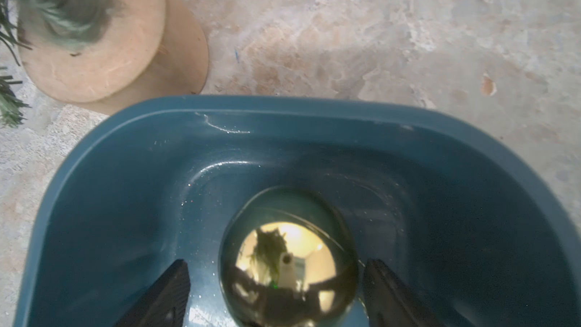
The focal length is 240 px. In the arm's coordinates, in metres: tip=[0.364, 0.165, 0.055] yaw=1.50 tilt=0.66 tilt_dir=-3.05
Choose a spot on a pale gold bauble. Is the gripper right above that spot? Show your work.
Pale gold bauble: pixel (289, 259)
Where the gripper would land: (276, 270)
Offset right in the picture ≈ 0.006 m
Offset up in the picture ≈ 0.006 m
Picture right, in the arm's axes = (cos(yaw), sin(yaw)) = (cos(1.50), sin(1.50)) = (0.071, 0.997)
Picture up, in the arm's axes = (-sin(yaw), cos(yaw)) = (-0.997, 0.071)
Move = offset right · picture right + offset up · picture up = 0.006 · (0.071, 0.997) + 0.006 · (-0.997, 0.071) = (-0.006, 0.006) m
New position = tip + move = (0.364, 0.165) + (-0.006, 0.006) = (0.358, 0.171) m
Distance to move = √((-0.006)² + 0.006²) = 0.008 m
Lined up (within 0.02 m)? 0.008 < 0.02, so yes
